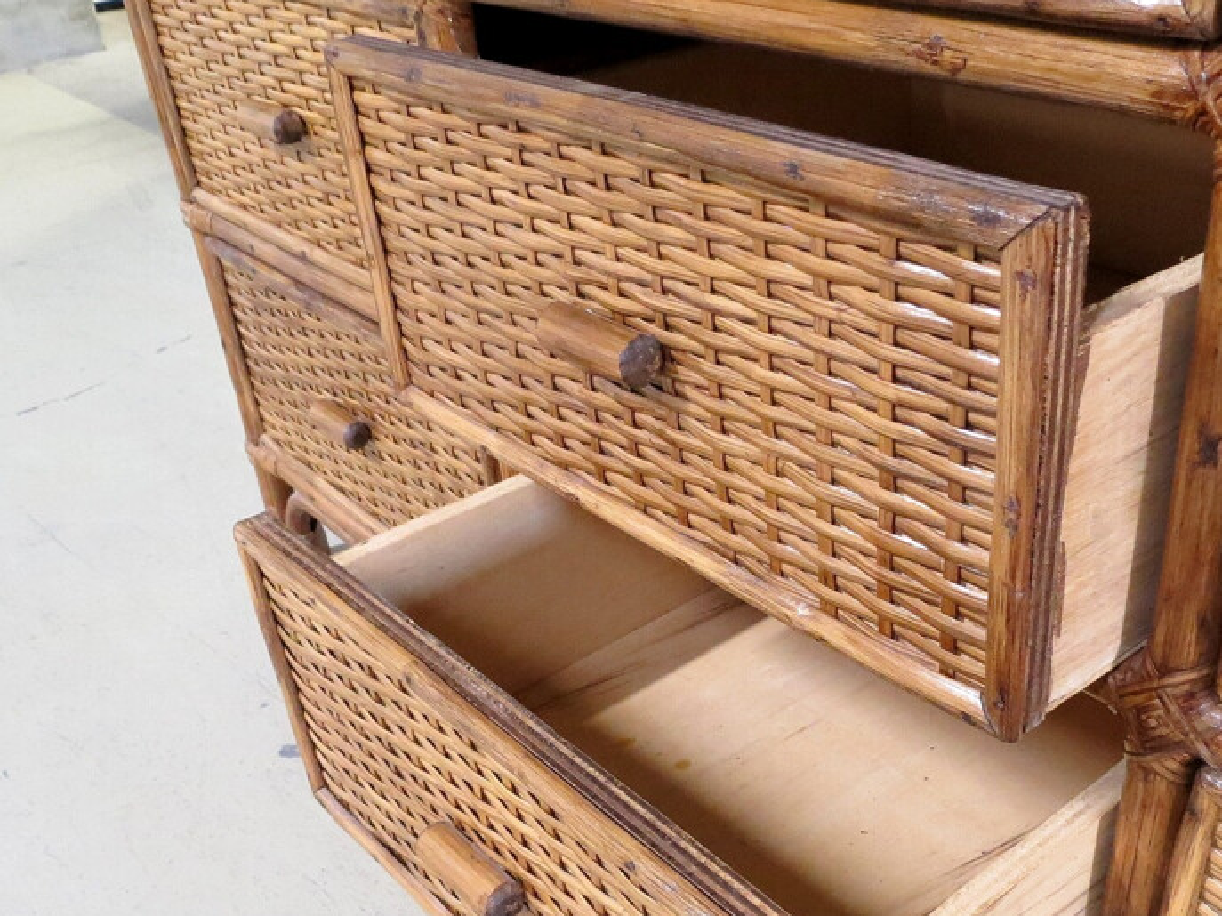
Question: Depth to the open drawer at (701, 842), please. Give it in centimetres. Reply in plain English.
Answer: The depth is 122.5 centimetres.

Question: Say the depth of the wooden drawer knob at (600, 344). Give it in centimetres. Reply in plain English.
Answer: It's roughly 103.1 centimetres from the lens.

Question: In this picture, how far from the camera is point (988, 692)? Give it in centimetres. Reply in plain English.
Answer: 95.2 centimetres or so.

Question: depth from camera for the woven rattan drawer front at (769, 345)
Give it in centimetres. Reply in plain English.
Answer: Close to 96.9 centimetres.

